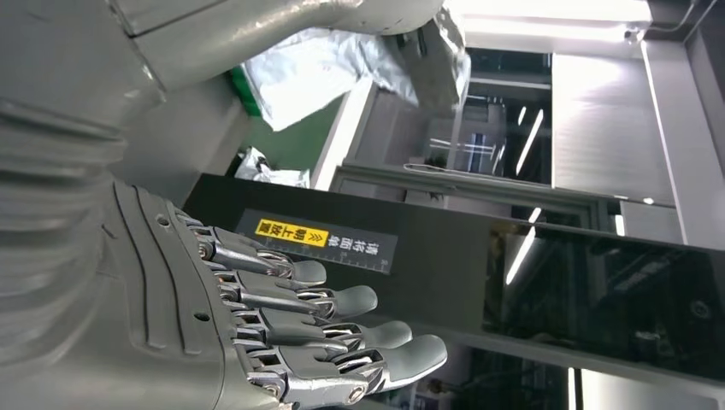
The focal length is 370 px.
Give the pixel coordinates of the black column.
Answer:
(428, 273)

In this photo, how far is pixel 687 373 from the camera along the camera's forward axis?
337 millimetres

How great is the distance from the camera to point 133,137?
401 millimetres

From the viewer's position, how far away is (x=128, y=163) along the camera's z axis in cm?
39.9
